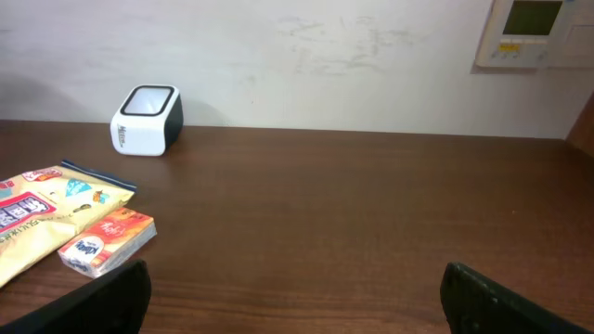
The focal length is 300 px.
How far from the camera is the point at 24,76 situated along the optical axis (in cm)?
58.9

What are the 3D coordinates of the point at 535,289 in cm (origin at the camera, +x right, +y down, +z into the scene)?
(23.9, 12.3, 29.5)

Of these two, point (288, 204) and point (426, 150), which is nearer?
point (288, 204)

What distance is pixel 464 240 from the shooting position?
0.35 m

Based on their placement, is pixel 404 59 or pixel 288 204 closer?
pixel 288 204

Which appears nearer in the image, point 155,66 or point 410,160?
point 410,160

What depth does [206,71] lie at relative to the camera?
57.8 cm

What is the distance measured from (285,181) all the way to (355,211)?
117 millimetres

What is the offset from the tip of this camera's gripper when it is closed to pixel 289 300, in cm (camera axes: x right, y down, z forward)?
(-0.5, 8.9, 18.2)

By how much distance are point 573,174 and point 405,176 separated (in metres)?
0.30

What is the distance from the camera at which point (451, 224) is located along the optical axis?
37.9cm

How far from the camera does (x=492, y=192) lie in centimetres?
44.8

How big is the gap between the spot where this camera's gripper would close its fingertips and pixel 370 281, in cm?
23.2

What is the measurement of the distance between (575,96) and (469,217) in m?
0.43

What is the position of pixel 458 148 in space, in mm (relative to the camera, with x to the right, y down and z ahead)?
(313, -33, 573)

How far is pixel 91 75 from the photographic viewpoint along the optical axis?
1.919 feet

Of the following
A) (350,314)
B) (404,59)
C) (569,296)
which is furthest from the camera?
(404,59)

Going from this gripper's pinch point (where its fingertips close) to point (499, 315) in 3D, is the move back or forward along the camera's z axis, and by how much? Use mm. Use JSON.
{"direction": "back", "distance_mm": 26}

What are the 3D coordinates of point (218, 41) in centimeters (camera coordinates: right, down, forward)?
(-13.9, -22.8, 54.9)

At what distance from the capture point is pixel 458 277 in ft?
0.28

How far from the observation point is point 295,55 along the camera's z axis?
560 millimetres

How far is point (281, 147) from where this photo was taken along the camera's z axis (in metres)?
0.56

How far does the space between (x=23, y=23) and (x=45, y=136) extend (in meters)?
0.20

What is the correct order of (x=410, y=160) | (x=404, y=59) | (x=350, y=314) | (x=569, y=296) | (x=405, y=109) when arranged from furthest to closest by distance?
(x=405, y=109) → (x=404, y=59) → (x=410, y=160) → (x=569, y=296) → (x=350, y=314)

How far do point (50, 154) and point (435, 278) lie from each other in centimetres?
60.4

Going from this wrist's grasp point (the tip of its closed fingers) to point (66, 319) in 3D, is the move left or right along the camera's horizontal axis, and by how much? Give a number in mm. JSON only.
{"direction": "left", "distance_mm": 47}

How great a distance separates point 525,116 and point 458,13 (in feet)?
0.88
